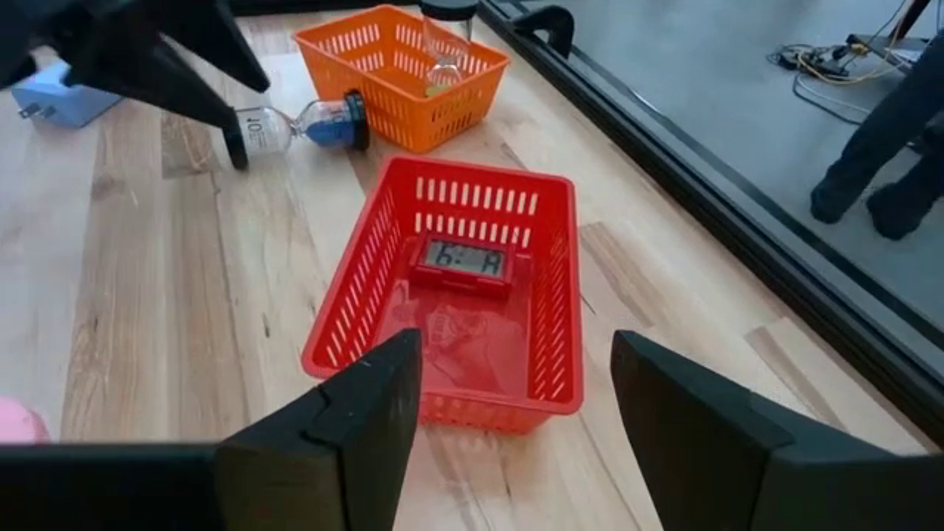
From the hand's current position, the timer is to the left.
The left/right gap between the gripper fingers and the black digital clock measures 0.6 inches to the left.
Viewed through the wrist-mounted camera, the timer is displaced vertically from the gripper's boresight by 1.0 inches up.
Centering the tool tip on the red basket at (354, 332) calls for a sideways translation of 2.7 inches to the left.
